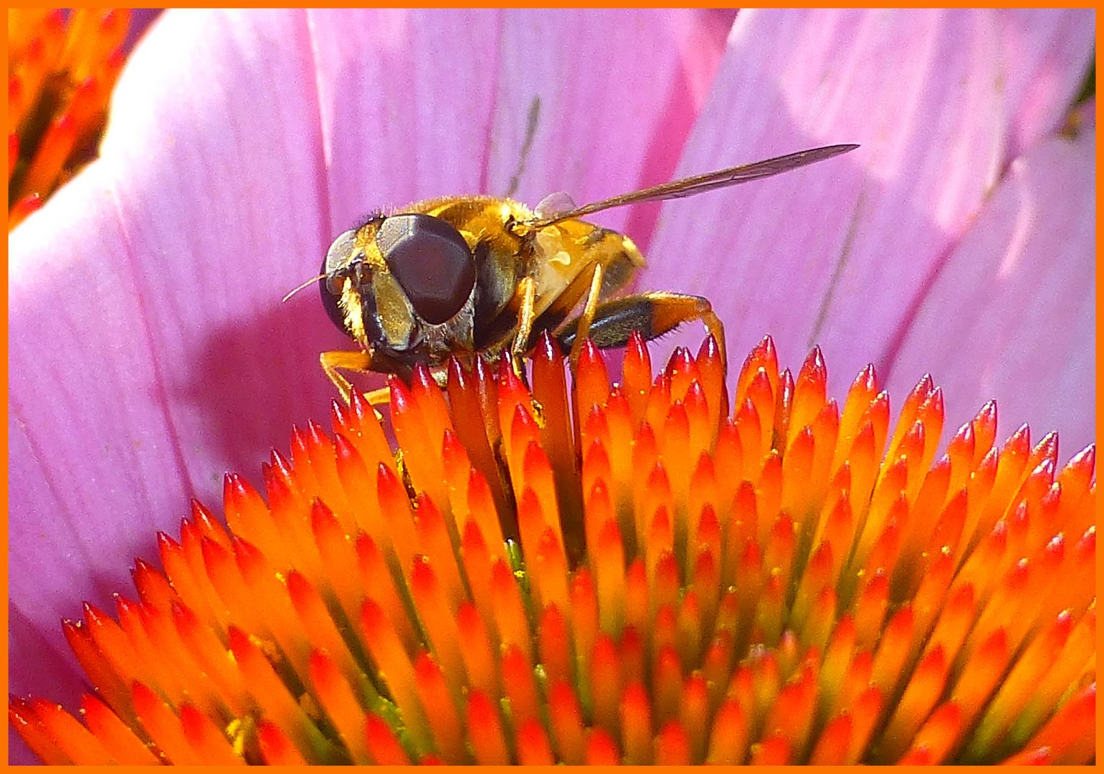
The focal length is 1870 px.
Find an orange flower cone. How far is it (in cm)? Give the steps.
Pixel: (611, 584)
Edge pixels: (71, 623), (1091, 553)
Size in pixels = √((1091 - 71)² + (623 - 553)²) = 1022 px
Actual size ≈ 2.4 cm
Depth = focal length × actual size / size in pixels = 1870 × 2.4 / 1022 = 4.4 cm
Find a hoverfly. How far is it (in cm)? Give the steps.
Pixel: (505, 277)
Edge pixels: (288, 295), (854, 145)
Size in pixels = √((854 - 288)² + (295 - 145)²) = 586 px
Actual size ≈ 1.4 cm
Depth = focal length × actual size / size in pixels = 1870 × 1.4 / 586 = 4.5 cm
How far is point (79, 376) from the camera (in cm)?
4.9
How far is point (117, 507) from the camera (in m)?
0.050
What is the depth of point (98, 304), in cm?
4.9
